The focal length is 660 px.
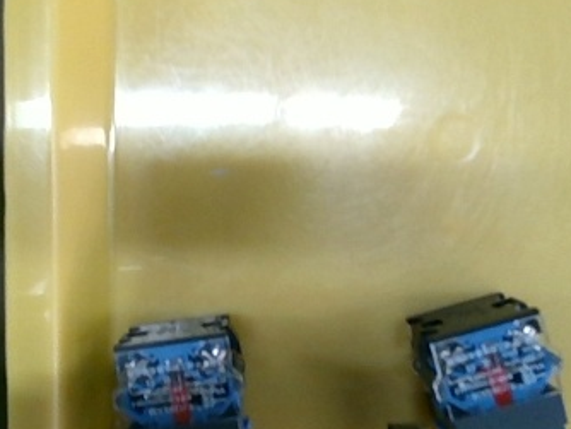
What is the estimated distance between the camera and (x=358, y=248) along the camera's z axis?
0.702 ft

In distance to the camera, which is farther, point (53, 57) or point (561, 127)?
point (561, 127)

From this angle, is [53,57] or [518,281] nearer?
[53,57]

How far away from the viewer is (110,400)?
21.3 cm

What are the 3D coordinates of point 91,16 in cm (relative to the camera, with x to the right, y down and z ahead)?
(-5.7, -5.8, 18.9)

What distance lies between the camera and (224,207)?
0.21 m

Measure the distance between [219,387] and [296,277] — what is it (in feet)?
0.14

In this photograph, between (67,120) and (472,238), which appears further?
(472,238)

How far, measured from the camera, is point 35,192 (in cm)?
17.6

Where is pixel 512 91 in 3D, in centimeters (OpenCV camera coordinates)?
(7.1, -3.9, 21.3)

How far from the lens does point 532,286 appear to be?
22.0 cm

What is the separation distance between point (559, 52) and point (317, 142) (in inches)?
3.23

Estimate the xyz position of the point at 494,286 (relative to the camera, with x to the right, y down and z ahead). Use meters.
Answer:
(0.067, 0.023, 0.219)

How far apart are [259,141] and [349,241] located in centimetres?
4.3

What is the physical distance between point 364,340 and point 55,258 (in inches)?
3.97

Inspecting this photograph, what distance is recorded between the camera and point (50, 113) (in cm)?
17.4

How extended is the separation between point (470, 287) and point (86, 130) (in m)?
0.13

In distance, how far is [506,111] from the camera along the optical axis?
0.21 m

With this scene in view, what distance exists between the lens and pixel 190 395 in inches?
7.38

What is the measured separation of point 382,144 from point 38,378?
12.4cm

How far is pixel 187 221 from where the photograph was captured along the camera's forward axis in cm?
20.8
